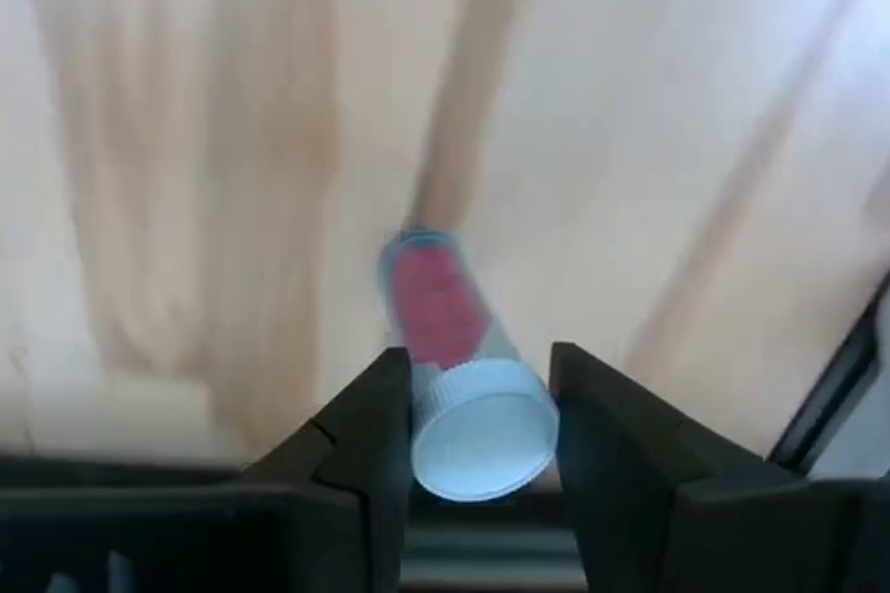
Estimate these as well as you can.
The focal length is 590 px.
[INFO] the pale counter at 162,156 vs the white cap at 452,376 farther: pale counter
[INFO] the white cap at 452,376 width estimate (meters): 0.023
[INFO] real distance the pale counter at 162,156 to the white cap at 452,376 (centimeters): 8.3
